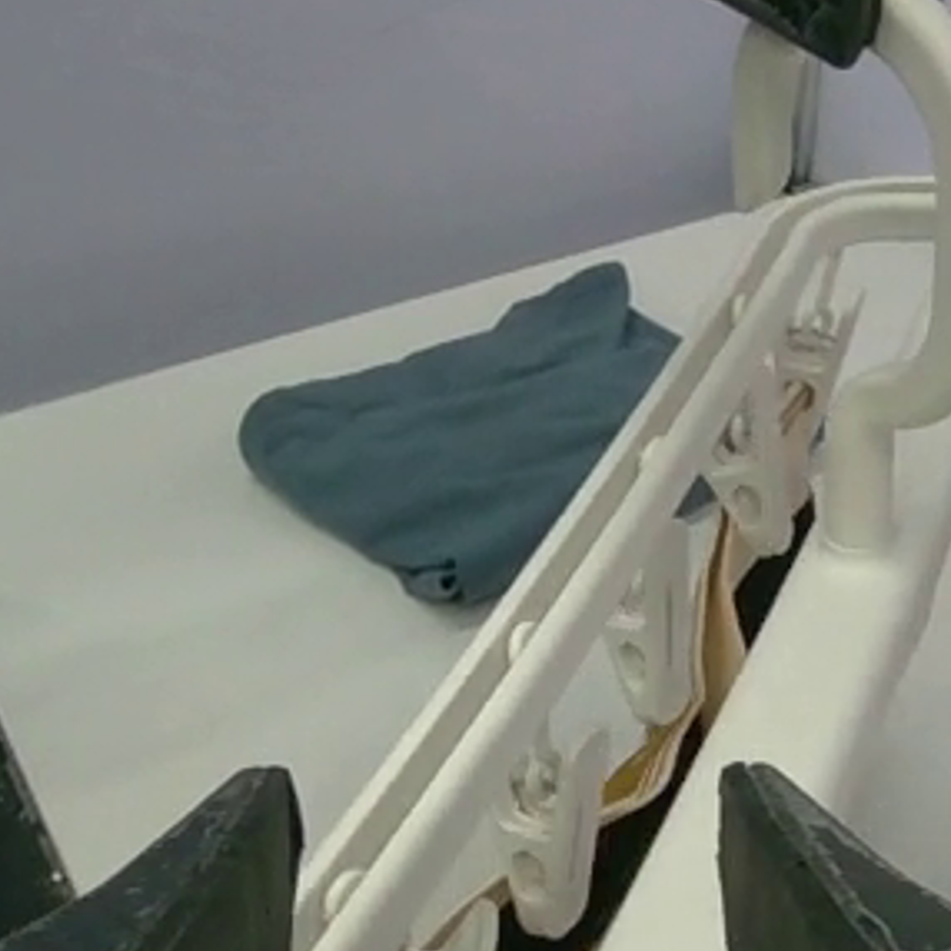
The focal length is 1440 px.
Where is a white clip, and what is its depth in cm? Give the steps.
Position in the image: (550, 813)
Edge pixels: (534, 932), (555, 750)
Span in the image = sqrt((555 - 534)^2 + (932 - 750)^2) = 183 px
Real span ≈ 3.7 cm
Depth = focal length * real span / span in the image = 1440 * 3.7 / 183 = 29.1 cm
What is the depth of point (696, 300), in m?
0.903
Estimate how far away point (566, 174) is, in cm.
101.2
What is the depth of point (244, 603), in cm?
68.4
